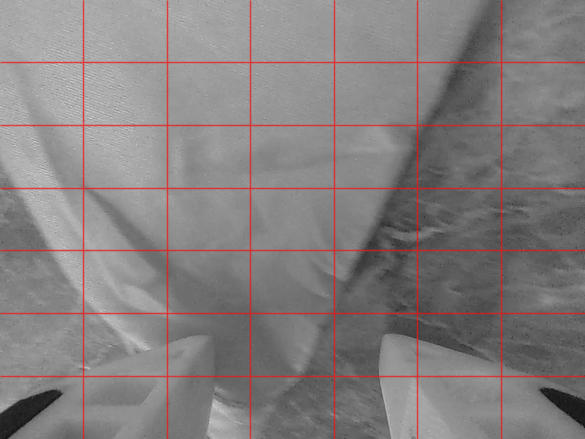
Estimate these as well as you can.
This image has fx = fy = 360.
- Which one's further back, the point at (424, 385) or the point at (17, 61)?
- Ranking the point at (424, 385) and the point at (17, 61) by depth, the farther comes out as the point at (17, 61).
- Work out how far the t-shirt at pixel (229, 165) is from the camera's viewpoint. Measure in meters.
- The range from the camera to the t-shirt at pixel (229, 165) is 0.094 metres.
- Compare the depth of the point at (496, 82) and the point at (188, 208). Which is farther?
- Comparing how far the point at (496, 82) and the point at (188, 208) are from the camera, the farther is the point at (188, 208).
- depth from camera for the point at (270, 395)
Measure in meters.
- In this image, the depth of the point at (270, 395) is roughly 0.119 metres.
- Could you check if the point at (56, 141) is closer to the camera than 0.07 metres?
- No.
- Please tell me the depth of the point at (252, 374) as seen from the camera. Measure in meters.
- The distance from the camera to the point at (252, 374) is 0.115 metres.
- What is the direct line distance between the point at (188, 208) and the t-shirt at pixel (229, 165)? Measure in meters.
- The distance separating the point at (188, 208) and the t-shirt at pixel (229, 165) is roughly 0.019 metres.
